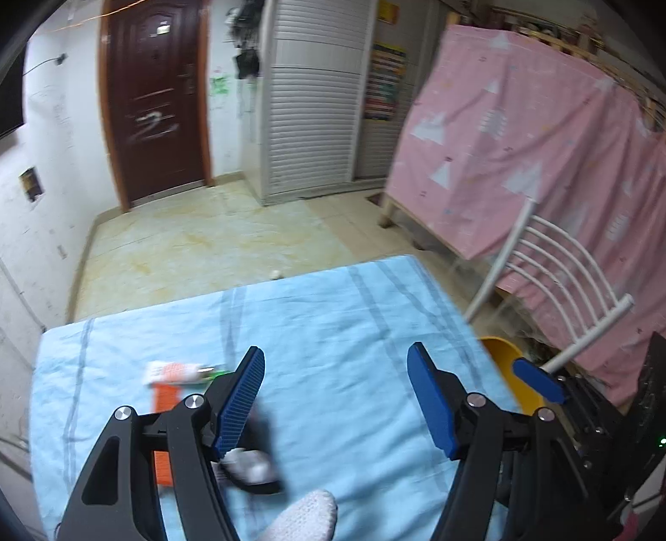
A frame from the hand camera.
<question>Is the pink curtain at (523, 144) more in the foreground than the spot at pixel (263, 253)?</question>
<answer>yes</answer>
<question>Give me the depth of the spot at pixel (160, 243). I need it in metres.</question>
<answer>1.484</answer>
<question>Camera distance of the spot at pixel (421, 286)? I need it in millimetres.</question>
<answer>338</answer>
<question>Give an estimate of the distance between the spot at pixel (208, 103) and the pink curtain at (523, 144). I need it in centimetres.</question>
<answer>217.0</answer>
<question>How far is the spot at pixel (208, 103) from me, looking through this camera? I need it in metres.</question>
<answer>1.615</answer>
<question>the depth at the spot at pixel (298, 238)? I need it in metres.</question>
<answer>1.642</answer>
